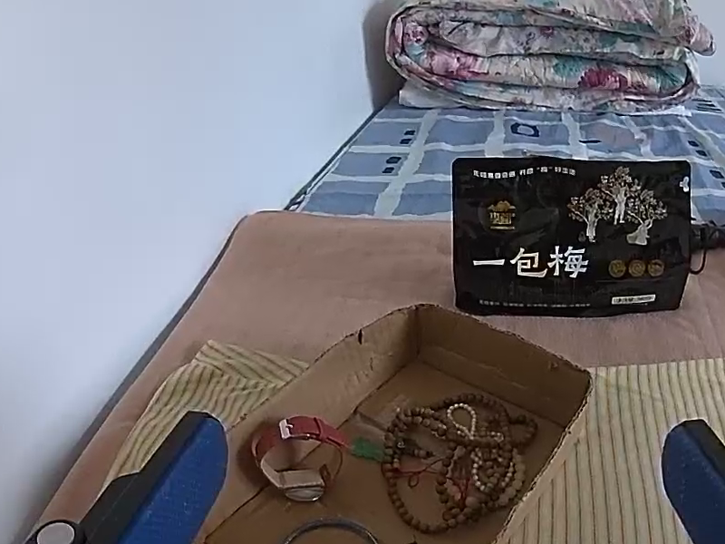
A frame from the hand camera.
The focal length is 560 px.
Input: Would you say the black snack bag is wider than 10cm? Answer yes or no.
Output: yes
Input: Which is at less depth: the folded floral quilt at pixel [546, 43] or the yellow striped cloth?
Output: the yellow striped cloth
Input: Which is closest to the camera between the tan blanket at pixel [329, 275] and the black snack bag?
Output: the black snack bag
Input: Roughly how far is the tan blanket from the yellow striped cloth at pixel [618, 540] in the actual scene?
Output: 41.1cm
